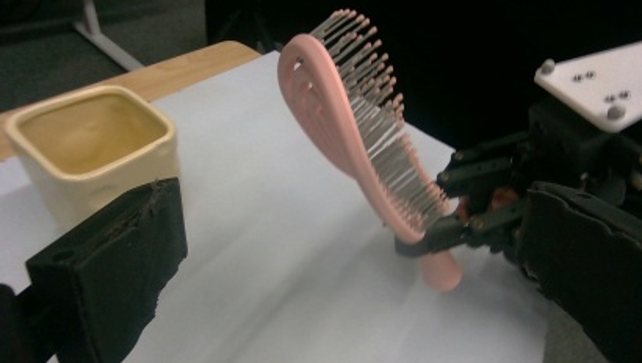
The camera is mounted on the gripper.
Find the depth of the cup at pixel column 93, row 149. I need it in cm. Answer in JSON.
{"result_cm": 27.4}
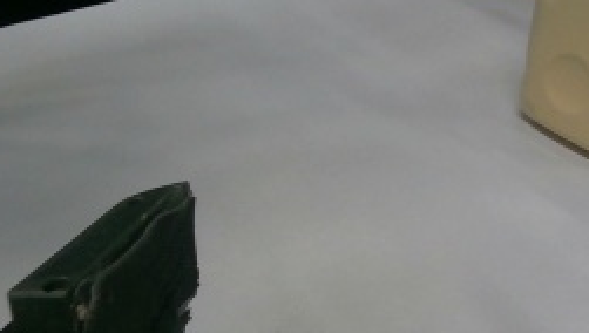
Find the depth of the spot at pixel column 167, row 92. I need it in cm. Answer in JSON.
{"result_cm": 39.0}
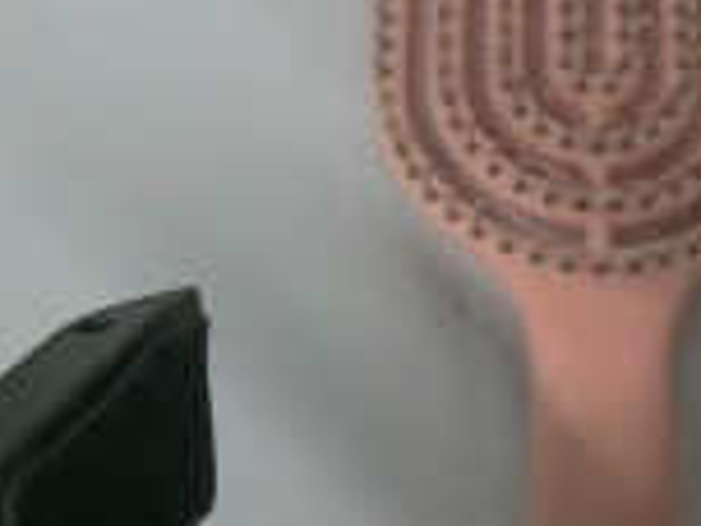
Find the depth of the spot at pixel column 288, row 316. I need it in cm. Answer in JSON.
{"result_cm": 16.9}
